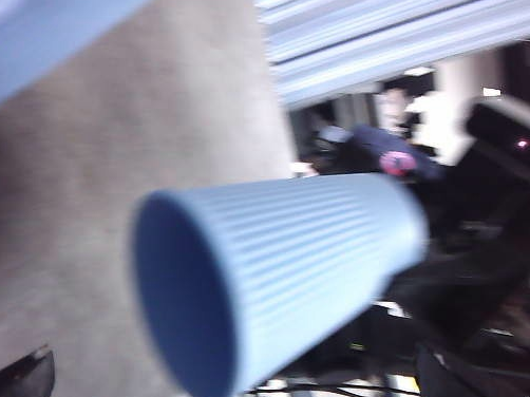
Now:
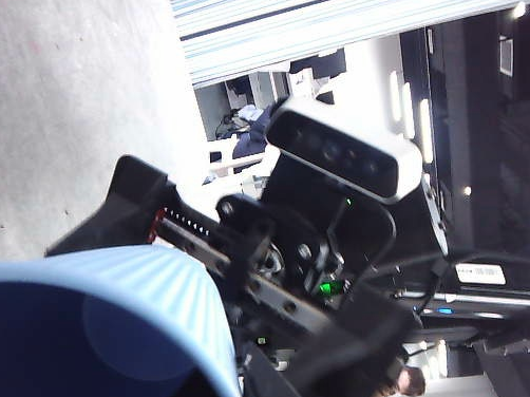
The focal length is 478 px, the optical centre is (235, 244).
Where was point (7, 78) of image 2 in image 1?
[121, 99]
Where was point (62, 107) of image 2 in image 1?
[166, 125]
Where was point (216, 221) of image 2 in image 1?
moved
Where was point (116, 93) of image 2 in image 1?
[213, 114]
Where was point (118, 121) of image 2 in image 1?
[215, 140]
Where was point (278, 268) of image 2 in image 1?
moved
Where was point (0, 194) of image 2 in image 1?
[112, 202]
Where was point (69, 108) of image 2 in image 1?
[172, 126]
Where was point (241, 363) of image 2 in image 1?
on the gripper
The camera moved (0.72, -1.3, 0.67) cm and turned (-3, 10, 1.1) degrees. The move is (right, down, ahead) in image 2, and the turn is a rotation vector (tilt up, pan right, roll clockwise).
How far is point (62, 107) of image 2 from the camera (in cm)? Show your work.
Match in image 1: (166, 125)
Lens distortion: small
Without the rotation = (166, 125) rotated by (3, -10, -1.1) degrees = (73, 95)
Disparity in y = 95 − 107 = -12 px
Pixels from centre = 95 − 244 = -149 px
Depth = (focal length × move down − pixels from centre × move ahead) / disparity = (478 × (-1.3) − (-149) × 0.67) / (-12) = (-621.4 − (-99.83)) / (-12) = -521.57 / (-12) = 43.5 cm
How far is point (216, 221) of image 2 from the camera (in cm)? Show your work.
Match in image 1: it moved, so can't triangulate
Depth by eye ≈ 24.2 cm
